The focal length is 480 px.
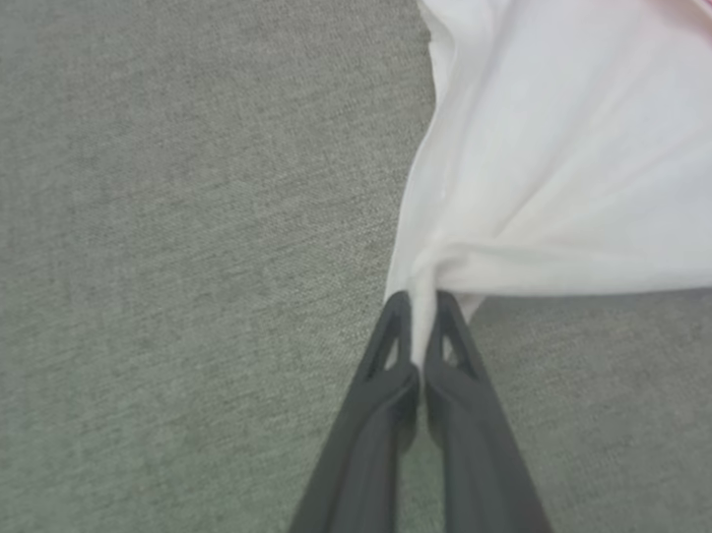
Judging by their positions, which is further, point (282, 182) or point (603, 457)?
point (282, 182)

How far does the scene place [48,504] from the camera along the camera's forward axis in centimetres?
13.2

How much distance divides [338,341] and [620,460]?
0.251 ft

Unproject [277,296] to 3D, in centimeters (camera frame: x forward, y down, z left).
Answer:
(13.7, 0.8, 2.1)

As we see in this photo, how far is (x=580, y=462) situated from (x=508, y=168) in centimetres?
7.7

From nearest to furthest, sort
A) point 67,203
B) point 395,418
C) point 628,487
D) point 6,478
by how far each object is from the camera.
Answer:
1. point 395,418
2. point 628,487
3. point 6,478
4. point 67,203

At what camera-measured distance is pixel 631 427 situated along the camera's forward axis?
108mm

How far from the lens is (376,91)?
15.4 cm

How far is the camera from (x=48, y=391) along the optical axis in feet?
0.467

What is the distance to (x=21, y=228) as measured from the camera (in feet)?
0.541

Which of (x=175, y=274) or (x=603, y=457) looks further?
(x=175, y=274)

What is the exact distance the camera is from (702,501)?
0.101 meters

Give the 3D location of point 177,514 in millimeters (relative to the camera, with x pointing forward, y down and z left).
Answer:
(124, 60, 43)

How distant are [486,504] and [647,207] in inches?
3.77

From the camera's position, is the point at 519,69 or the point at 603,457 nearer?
the point at 603,457

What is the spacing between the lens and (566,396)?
113 millimetres

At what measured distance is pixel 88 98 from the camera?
0.181 metres

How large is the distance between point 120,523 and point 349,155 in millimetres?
113

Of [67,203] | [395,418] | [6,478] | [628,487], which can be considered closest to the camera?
[395,418]

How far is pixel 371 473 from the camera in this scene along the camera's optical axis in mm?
65

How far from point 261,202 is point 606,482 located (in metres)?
0.119

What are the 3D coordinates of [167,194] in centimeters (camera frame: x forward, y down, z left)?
(15.7, -2.2, 5.5)
